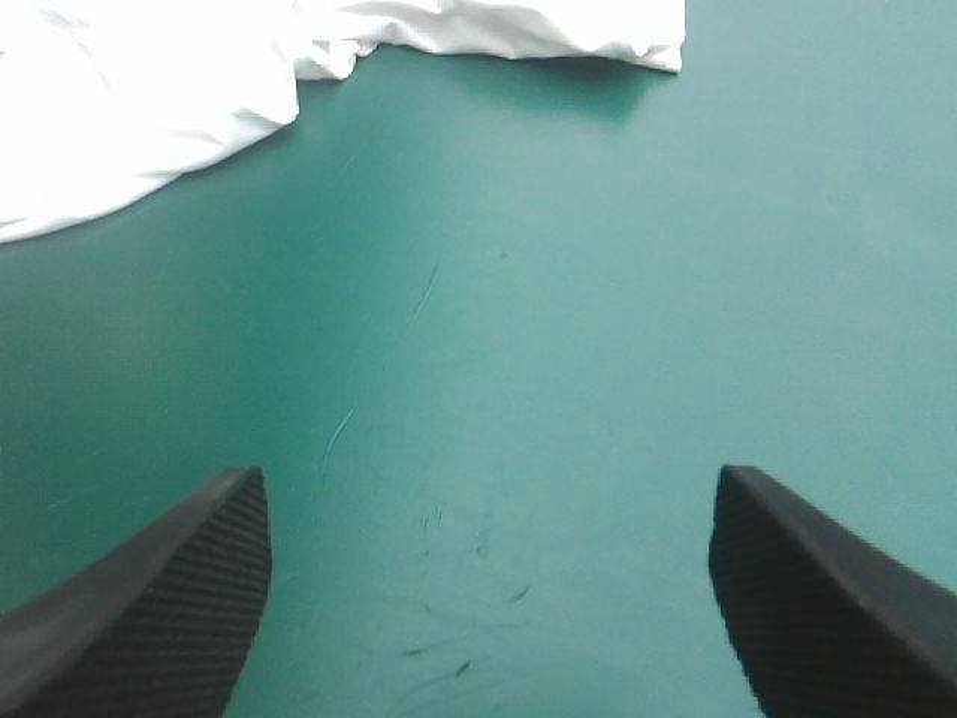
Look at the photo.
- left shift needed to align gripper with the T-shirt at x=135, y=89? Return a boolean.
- True
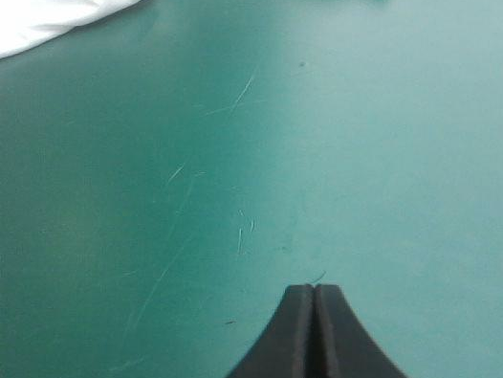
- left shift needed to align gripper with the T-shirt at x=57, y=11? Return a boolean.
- True
